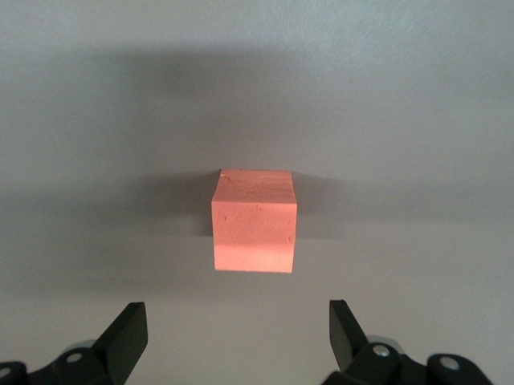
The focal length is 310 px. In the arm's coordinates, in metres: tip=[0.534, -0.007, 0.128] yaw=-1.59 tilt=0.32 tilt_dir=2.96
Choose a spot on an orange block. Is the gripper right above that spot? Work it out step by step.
Orange block: pixel (254, 200)
Spot straight below the gripper: (248, 234)
Gap right in the image ≈ 0.005 m
Gap up in the image ≈ 0.025 m
Image right, in the arm's axes = (cos(yaw), sin(yaw)) = (cos(-1.59), sin(-1.59)) = (-0.019, -1.000)
Image up, in the arm's axes = (-sin(yaw), cos(yaw)) = (1.000, -0.019)
Move = gap right × image right + gap up × image up = 0.005 × (-0.019, -1.000) + 0.025 × (1.000, -0.019) = (0.025, -0.005) m
Goal = tip + move = (0.534, -0.007) + (0.025, -0.005) = (0.559, -0.012) m
Distance to move = √(0.025² + (-0.005)²) = 0.025 m
Lined up (within 0.02 m)? 0.025 ≥ 0.02, so no
